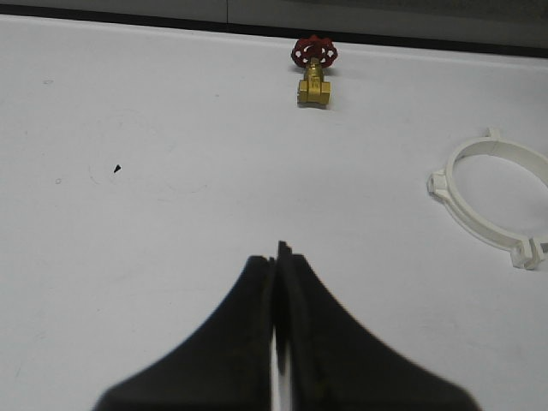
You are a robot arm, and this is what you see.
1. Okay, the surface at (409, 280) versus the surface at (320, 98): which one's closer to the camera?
the surface at (409, 280)
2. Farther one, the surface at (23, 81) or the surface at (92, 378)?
the surface at (23, 81)
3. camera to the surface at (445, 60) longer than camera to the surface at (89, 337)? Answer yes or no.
yes
